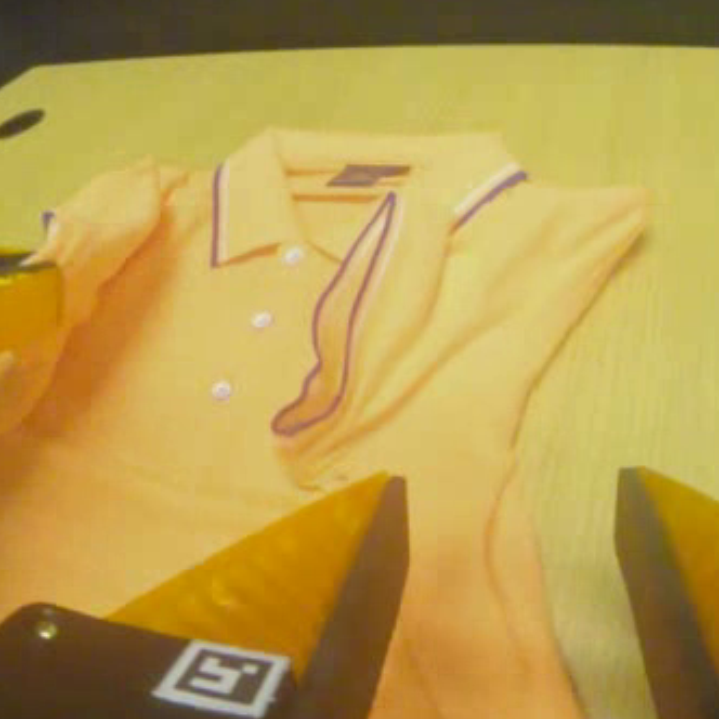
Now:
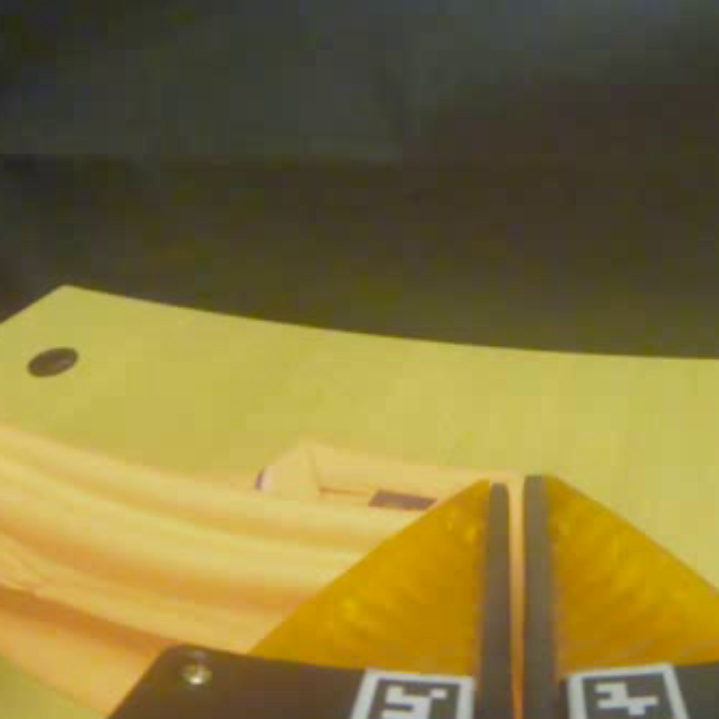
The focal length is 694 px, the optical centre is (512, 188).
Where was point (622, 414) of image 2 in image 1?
[606, 93]
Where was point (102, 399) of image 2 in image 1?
[65, 145]
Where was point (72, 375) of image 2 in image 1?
[36, 131]
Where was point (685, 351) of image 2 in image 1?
[669, 46]
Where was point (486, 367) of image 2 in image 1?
[462, 66]
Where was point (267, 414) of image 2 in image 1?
[235, 124]
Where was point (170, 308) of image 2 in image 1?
[140, 66]
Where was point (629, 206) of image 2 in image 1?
out of view
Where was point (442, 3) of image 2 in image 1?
out of view
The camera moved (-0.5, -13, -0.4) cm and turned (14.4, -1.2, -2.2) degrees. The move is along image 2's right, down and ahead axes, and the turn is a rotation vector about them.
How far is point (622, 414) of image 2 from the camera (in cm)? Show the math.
In image 1: (606, 93)
Lens distortion: too large to triangulate
Depth ≈ 44.6 cm
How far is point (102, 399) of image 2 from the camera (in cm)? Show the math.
In image 1: (65, 145)
Lens distortion: too large to triangulate
Depth ≈ 47.2 cm
